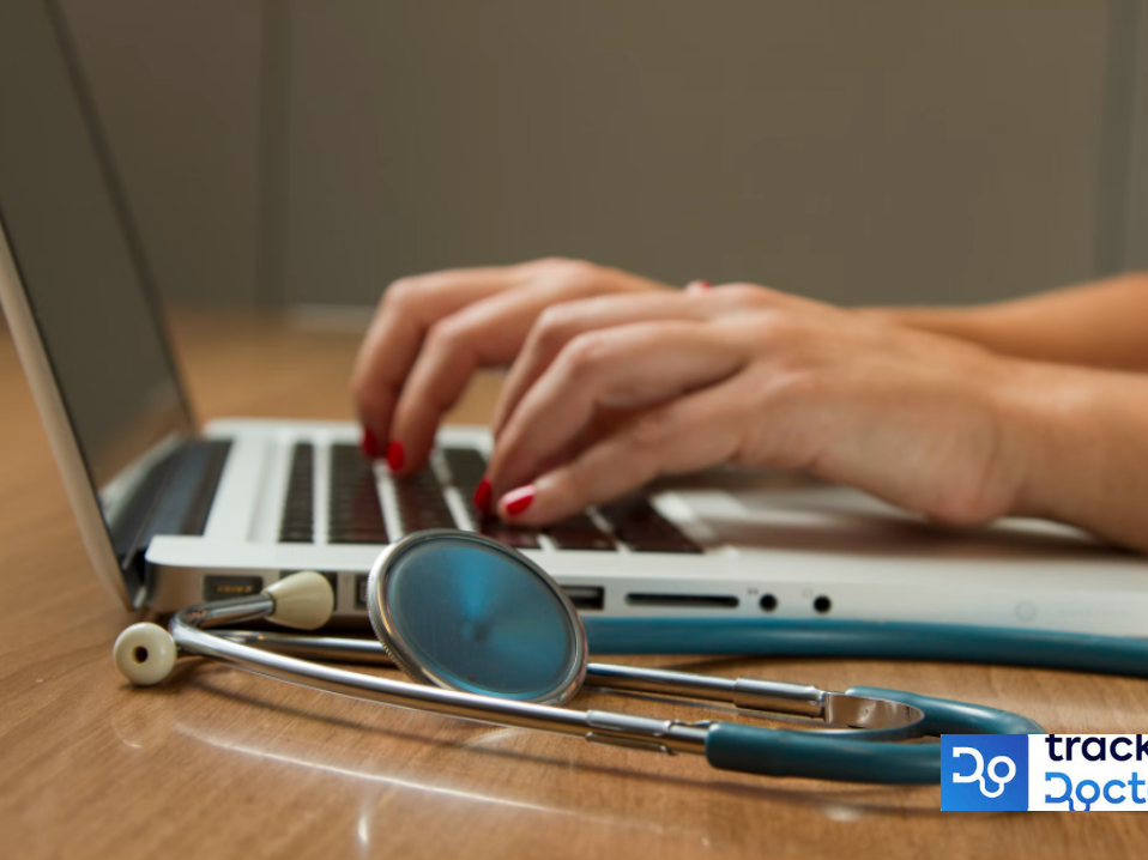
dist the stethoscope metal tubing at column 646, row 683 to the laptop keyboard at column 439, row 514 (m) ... 0.142
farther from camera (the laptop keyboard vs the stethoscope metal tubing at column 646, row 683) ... laptop keyboard
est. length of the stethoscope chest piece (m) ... 0.043
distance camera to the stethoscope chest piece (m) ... 0.368
